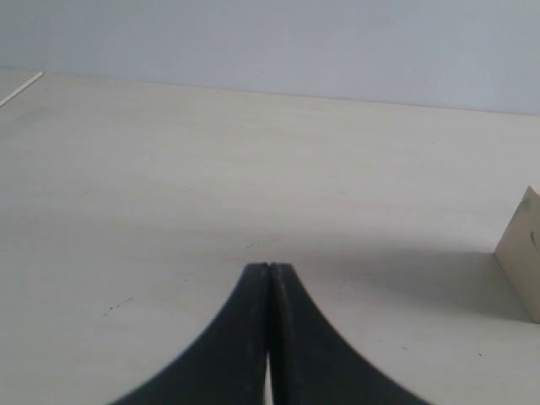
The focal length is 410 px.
The point at (538, 173) sits 0.527 metres from the camera.
From the point at (164, 347) to the point at (538, 173) it is 0.491 metres.
From the lens, the point at (164, 347) is about 0.293 metres away.
Seen from the camera, the point at (422, 154) lies at a depth of 0.548 metres.
The distance from the camera to the point at (251, 360) comes out to 0.070 metres.
Between the point at (113, 202) and the point at (54, 27), the more distant from the lens is the point at (54, 27).
Straight-line distance, the point at (422, 154) to the point at (366, 144): 0.072 metres.
Measured point to point, the point at (251, 360) and the point at (113, 202) are 0.381 metres apart.
